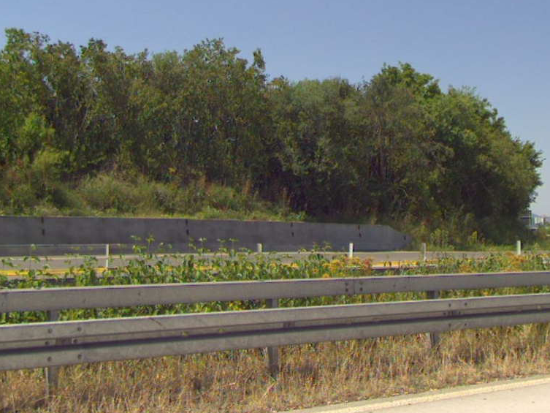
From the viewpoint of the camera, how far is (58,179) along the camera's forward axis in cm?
2204

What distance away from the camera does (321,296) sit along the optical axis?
778 cm

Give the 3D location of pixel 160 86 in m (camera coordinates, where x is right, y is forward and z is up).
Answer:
(-4.44, 27.61, 4.45)

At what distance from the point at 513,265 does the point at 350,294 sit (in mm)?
1989

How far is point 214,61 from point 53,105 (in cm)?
627

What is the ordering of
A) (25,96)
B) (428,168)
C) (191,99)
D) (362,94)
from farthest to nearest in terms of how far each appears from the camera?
1. (428,168)
2. (362,94)
3. (191,99)
4. (25,96)

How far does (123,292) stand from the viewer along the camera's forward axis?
5659mm

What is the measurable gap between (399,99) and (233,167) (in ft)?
33.5

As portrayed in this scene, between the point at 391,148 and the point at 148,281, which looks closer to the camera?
the point at 148,281

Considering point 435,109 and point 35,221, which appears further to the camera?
point 435,109

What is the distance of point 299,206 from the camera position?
28.3 m

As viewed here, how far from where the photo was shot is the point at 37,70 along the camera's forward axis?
83.1 ft

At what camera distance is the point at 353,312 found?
668 centimetres

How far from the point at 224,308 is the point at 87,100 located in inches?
877

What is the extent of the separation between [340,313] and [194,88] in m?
25.9

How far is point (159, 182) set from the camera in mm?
24641

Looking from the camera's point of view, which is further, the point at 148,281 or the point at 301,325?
the point at 148,281

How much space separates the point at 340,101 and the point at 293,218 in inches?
312

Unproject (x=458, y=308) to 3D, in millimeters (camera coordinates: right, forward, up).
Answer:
(1852, 7404, -991)

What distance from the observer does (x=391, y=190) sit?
115 feet

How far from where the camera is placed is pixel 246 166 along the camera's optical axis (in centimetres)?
2882

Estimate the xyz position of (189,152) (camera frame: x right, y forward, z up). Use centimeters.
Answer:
(-334, 2783, 202)

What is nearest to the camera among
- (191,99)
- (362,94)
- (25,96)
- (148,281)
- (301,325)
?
(301,325)
